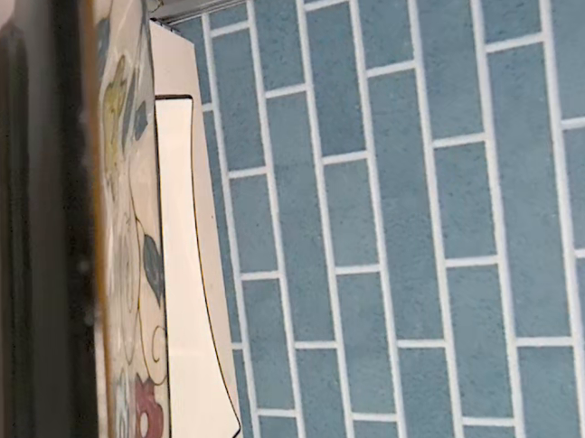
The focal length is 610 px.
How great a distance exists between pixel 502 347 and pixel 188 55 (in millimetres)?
329

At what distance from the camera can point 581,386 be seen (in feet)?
1.89

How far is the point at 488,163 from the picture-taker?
564 millimetres

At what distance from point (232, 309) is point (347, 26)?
25.1 centimetres

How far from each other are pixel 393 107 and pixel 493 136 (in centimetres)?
7.1

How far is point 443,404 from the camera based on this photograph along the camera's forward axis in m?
0.59

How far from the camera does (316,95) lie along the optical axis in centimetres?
56.9

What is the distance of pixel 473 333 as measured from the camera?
0.58m

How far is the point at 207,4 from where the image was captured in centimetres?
54.9

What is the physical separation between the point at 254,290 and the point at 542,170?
0.756 ft

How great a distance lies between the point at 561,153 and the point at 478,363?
162mm

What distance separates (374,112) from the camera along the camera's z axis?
56.7cm

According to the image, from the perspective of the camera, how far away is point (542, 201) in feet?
1.85

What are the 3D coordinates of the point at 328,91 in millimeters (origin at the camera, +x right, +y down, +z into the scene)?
(23, -101, 568)

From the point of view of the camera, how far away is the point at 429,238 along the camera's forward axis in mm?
574

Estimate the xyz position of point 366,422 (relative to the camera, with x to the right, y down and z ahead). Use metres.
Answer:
(0.054, 0.165, 0.593)

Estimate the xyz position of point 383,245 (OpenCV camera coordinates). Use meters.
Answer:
(0.066, 0.021, 0.578)
